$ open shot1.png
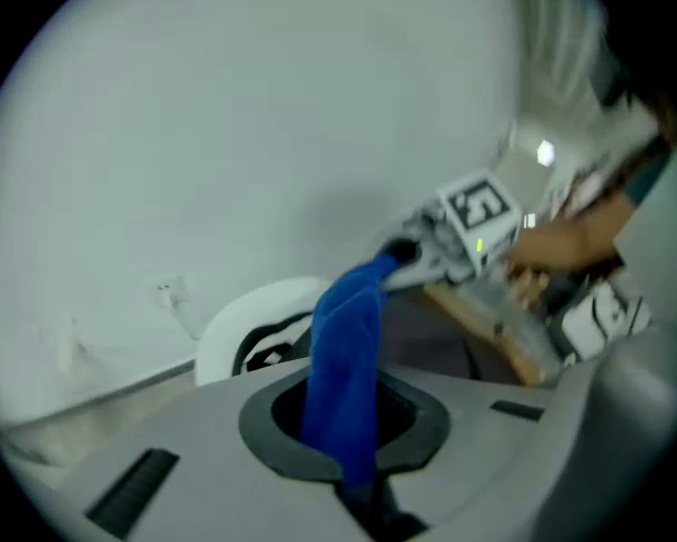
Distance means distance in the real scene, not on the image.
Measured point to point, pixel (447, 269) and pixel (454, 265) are 0.9 centimetres apart.
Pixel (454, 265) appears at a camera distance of 15.5 centimetres.
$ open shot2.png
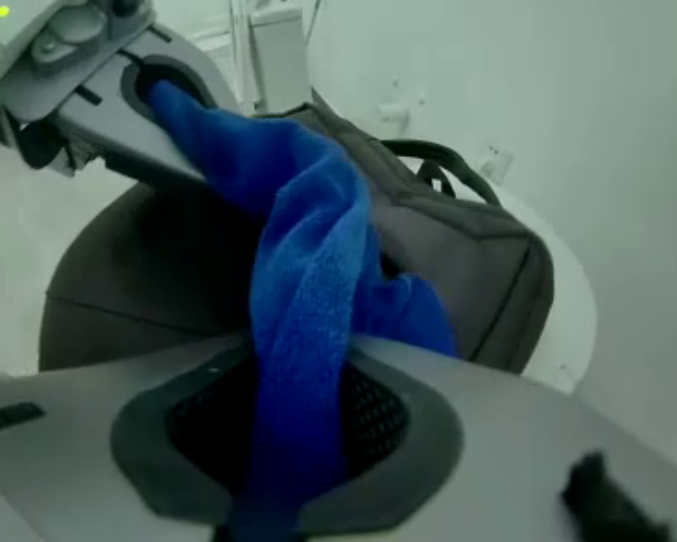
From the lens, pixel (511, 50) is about 37.7 centimetres away.
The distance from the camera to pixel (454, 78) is 53.8 centimetres.
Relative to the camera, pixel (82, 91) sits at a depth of 8.1 centimetres.
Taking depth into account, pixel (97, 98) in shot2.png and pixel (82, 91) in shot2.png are 0.9 centimetres apart.
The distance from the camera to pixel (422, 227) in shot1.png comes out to 18.7 centimetres.
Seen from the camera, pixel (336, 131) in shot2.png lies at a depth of 25.7 centimetres.
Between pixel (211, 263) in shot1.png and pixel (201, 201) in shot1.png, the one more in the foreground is pixel (201, 201) in shot1.png.
